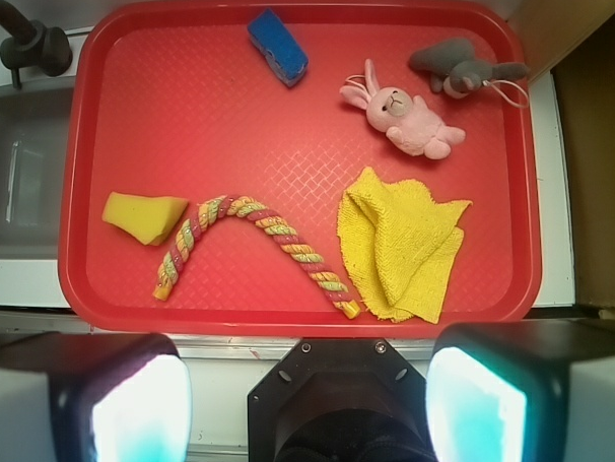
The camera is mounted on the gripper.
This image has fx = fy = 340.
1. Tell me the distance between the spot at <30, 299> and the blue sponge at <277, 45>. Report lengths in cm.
approx. 34.1 cm
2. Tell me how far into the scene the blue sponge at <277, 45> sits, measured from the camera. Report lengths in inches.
approx. 11.8 in
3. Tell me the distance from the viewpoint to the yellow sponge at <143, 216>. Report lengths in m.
approx. 0.287 m
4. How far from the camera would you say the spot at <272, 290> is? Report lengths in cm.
approx. 29.6 cm
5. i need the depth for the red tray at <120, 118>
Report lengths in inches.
approx. 12.1 in
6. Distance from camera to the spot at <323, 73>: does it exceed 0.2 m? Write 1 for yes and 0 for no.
1
